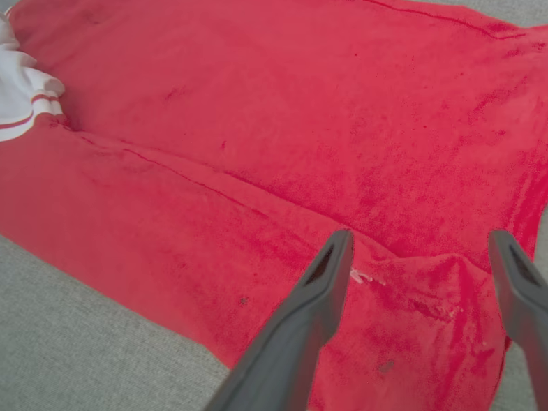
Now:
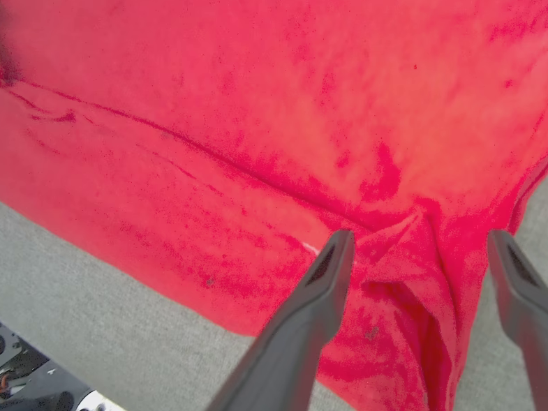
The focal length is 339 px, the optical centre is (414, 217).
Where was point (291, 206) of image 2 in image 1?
hidden
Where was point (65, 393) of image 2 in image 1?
out of view
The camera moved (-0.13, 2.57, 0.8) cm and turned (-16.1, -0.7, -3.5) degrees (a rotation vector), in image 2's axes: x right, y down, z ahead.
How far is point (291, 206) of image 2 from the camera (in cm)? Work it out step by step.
Same point in image 1: hidden, so can't triangulate
Depth ~ 15.0 cm
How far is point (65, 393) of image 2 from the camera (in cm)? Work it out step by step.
Same point in image 1: out of view, so can't triangulate
Depth ~ 39.0 cm
